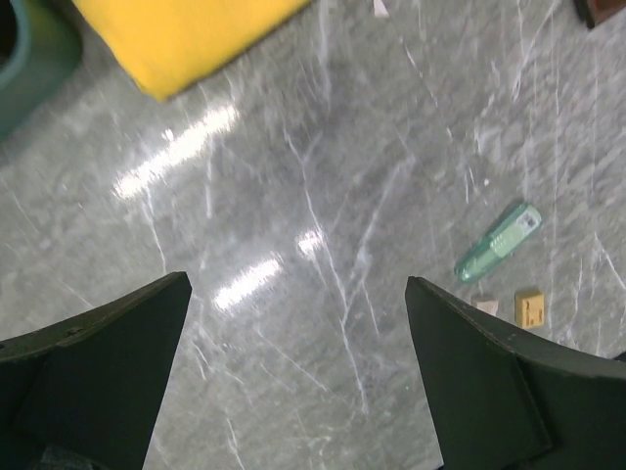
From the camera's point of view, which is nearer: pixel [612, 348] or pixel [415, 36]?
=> Pixel [415, 36].
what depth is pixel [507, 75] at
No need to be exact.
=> 30 cm.
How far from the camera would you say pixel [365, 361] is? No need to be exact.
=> 36 cm.
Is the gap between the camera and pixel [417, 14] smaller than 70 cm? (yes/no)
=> Yes.
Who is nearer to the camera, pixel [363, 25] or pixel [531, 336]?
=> Pixel [531, 336].
